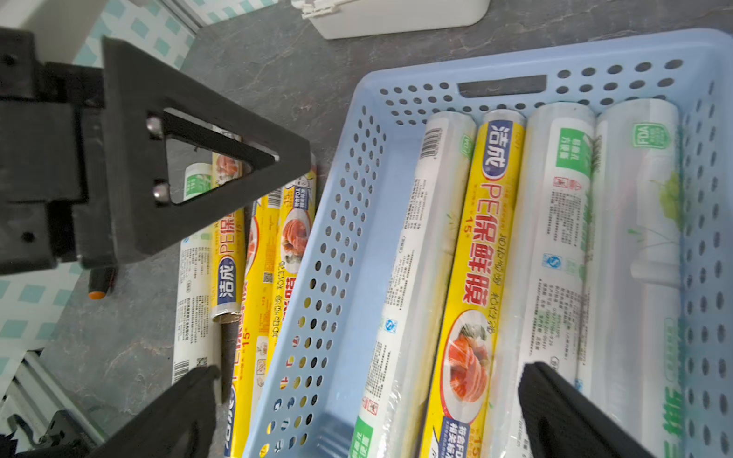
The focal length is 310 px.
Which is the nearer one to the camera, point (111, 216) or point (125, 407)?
point (111, 216)

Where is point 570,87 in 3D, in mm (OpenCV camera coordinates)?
(156, -101, 235)

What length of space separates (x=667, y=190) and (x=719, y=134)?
0.039 meters

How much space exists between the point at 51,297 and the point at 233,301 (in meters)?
0.511

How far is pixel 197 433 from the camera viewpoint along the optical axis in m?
0.089

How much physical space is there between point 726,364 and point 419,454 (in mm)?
177

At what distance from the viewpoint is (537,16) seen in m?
0.331

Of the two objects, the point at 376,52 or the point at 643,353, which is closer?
the point at 643,353

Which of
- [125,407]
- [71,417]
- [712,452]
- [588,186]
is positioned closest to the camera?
[712,452]

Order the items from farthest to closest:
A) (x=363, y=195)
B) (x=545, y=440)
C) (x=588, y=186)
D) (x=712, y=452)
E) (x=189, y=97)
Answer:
1. (x=363, y=195)
2. (x=588, y=186)
3. (x=712, y=452)
4. (x=189, y=97)
5. (x=545, y=440)

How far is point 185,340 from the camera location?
0.347 metres

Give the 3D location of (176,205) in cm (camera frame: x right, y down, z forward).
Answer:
(-6.8, -0.8, 11.1)

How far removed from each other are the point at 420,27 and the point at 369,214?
0.244 metres

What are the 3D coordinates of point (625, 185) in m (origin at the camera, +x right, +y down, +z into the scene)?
(0.173, -0.027, 0.208)

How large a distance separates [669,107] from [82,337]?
78.1 centimetres

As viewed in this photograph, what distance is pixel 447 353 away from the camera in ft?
0.774

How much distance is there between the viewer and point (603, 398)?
18.6 centimetres

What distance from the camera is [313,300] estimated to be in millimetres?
268

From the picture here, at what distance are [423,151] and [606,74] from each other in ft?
0.466

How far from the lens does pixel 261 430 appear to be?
236mm

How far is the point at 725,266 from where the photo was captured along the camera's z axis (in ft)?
0.506

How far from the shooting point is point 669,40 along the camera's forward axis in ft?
0.627

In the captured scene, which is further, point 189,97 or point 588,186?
point 588,186
